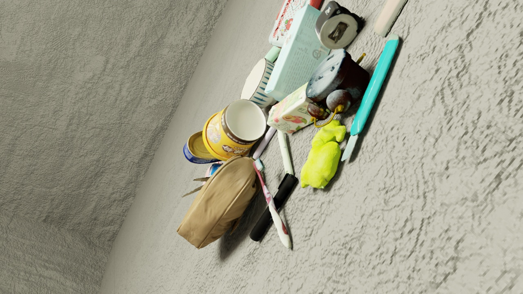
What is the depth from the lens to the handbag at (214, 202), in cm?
73.6
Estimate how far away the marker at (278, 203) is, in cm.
61.7
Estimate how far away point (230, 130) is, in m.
0.755
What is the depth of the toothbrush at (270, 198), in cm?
59.7
